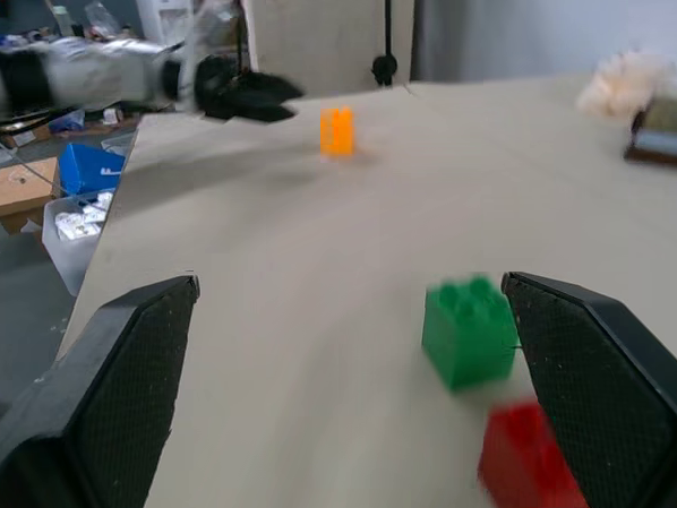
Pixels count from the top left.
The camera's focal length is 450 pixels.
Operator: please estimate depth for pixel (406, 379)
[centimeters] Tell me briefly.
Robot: Relative to the camera, pixel (406, 379) sits at a depth of 21.1 cm.
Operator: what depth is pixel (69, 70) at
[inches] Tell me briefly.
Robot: The estimated depth of pixel (69, 70) from the camera is 15.5 in.
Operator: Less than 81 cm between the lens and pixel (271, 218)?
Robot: Yep.
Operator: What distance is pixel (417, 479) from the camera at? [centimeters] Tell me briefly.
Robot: Pixel (417, 479) appears at a camera distance of 16.8 cm.
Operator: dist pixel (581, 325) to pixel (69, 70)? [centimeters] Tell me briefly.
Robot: Taking depth into account, pixel (581, 325) and pixel (69, 70) are 46.1 cm apart.
